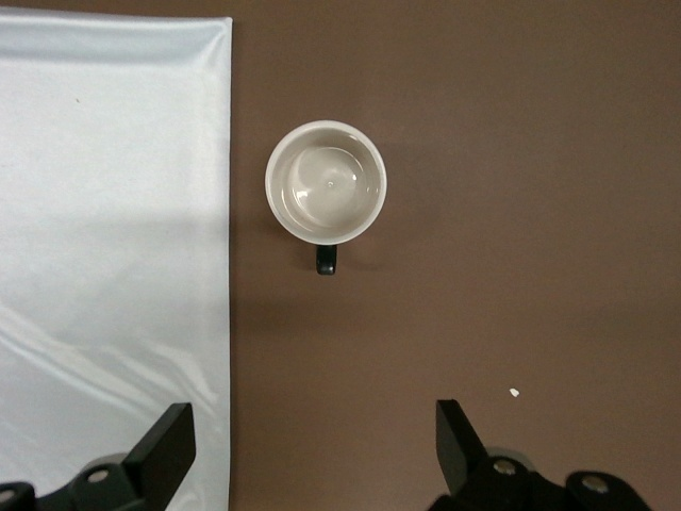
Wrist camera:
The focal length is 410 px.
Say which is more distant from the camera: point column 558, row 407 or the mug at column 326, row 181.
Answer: Point column 558, row 407.
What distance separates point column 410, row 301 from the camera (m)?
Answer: Approximately 0.421 m.
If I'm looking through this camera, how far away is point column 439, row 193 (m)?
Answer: Approximately 0.404 m.
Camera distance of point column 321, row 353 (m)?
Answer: Approximately 0.430 m.
